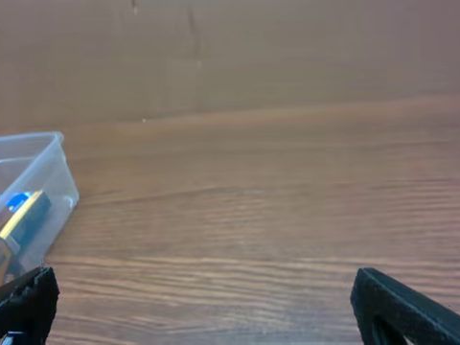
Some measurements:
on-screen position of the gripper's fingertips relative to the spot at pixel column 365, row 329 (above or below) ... above
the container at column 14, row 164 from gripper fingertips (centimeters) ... 43
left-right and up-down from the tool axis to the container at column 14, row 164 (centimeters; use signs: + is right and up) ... (-26, -10)
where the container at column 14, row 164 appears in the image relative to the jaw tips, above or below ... above
